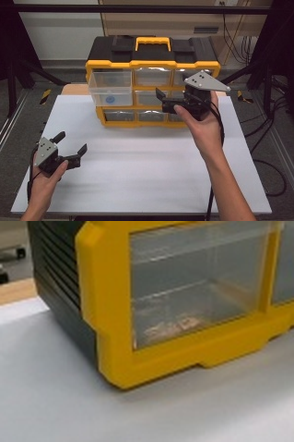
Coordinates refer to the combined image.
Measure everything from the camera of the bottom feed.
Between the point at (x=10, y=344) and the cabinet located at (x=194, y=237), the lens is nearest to the cabinet located at (x=194, y=237).
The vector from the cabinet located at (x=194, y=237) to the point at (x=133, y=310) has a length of 6.0 centimeters.
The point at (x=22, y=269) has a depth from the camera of 169.2 centimeters.
